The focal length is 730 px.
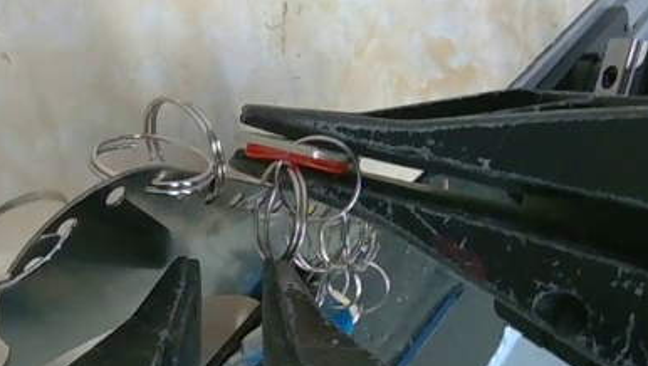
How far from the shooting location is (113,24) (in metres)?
0.19

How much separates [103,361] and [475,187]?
91mm

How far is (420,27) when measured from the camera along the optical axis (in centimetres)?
31.9

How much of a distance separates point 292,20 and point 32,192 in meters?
0.12

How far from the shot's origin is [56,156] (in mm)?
177

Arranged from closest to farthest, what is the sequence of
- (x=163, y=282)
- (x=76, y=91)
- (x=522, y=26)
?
(x=163, y=282)
(x=76, y=91)
(x=522, y=26)

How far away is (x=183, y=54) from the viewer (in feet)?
0.69

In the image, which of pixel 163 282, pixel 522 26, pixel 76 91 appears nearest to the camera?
pixel 163 282

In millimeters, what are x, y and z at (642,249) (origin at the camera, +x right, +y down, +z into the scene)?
(54, 11, 132)

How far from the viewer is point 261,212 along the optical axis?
14.8cm

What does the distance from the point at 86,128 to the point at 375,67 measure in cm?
13.9

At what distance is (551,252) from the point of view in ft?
0.45

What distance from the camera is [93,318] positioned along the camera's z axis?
0.13 m

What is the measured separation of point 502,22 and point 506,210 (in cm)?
26.2

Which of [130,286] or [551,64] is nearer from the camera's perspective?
[130,286]

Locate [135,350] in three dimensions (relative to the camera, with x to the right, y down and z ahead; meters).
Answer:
(-0.025, 0.022, 0.095)

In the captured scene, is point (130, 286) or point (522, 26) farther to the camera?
point (522, 26)

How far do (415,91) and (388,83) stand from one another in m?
0.02

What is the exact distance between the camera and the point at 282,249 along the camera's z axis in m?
0.16

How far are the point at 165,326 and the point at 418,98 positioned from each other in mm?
233

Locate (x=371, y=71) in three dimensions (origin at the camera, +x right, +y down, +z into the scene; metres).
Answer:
(0.018, -0.044, 0.290)

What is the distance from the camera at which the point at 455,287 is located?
0.35m
